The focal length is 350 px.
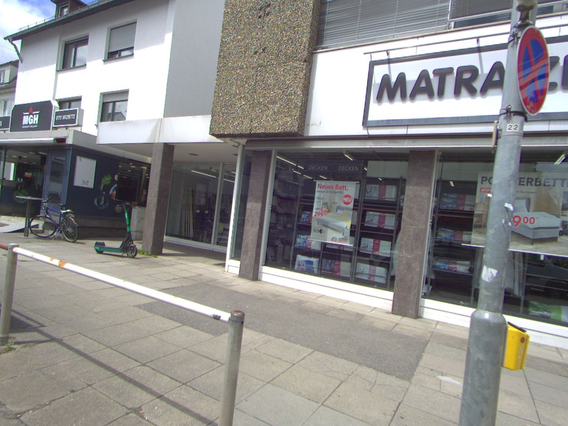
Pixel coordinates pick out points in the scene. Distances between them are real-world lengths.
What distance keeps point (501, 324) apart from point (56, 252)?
9208 mm

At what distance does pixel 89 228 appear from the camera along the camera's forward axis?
432 inches

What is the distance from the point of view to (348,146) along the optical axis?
6334 mm

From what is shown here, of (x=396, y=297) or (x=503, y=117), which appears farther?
(x=396, y=297)

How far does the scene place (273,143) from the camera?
280 inches

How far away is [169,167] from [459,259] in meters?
7.09

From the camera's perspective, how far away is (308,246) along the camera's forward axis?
790 cm

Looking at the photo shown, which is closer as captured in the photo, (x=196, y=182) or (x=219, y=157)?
(x=219, y=157)

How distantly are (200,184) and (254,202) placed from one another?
22.5ft

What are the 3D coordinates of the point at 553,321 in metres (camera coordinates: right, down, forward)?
(4.37, 1.70, 5.82)

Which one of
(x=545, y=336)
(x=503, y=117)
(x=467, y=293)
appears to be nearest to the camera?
(x=503, y=117)

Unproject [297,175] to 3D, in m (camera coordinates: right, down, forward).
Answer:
(0.38, -1.03, 10.01)

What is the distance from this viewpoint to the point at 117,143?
32.7 feet

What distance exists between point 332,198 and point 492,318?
3.30 metres

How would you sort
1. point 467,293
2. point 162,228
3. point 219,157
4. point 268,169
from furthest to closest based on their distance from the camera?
point 219,157 → point 162,228 → point 268,169 → point 467,293

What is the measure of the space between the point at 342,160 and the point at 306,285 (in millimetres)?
3319

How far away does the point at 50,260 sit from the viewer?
7.13 metres

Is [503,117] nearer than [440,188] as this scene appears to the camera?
Yes

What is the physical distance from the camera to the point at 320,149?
6.74 m

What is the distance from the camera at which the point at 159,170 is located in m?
9.06

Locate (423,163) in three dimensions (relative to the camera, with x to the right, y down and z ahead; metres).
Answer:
(2.32, -0.79, 5.96)

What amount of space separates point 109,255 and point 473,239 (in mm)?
8021

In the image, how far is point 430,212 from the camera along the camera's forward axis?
6.00 meters
